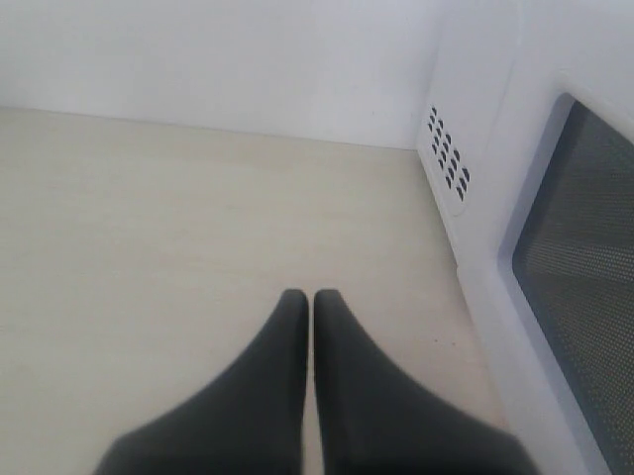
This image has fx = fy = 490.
### What's farther from the viewpoint: the microwave at <475, 89> or pixel <521, 341>? Use a full sentence.
When the microwave at <475, 89> and pixel <521, 341> are compared by camera distance, the farther is the microwave at <475, 89>.

### What's the distance from my viewpoint to the door at <584, 258>? Use a full sentence.
The door at <584, 258> appears at a camera distance of 27.1 cm.

### Distance from the door at <584, 258> to the pale table at <150, 248>? Use a full sentence.
Going straight from the pale table at <150, 248> to the door at <584, 258> covers 34.1 cm.

### How much further away from here is pixel <135, 157> than the pale table at <150, 248>? Use a full sentence.
With the pale table at <150, 248> set to zero depth, pixel <135, 157> sits at 14.4 cm.

### nearer the camera? pixel <260, 414> or pixel <132, 293>
Use a full sentence.
Measured from the camera, the closer of pixel <260, 414> and pixel <132, 293> is pixel <260, 414>.

### Distance from pixel <260, 414> to the microwave at <475, 89>? Use a full sentence.
The vector from the microwave at <475, 89> to pixel <260, 414> has a length of 43.0 cm.

### How far into the scene is pixel <602, 175>, counting from the camera? Tell me briefly.
Measured from the camera, pixel <602, 175> is 25.9 cm away.

### depth check: pixel <199, 137> beyond pixel <106, 195>? Return a boolean.
true

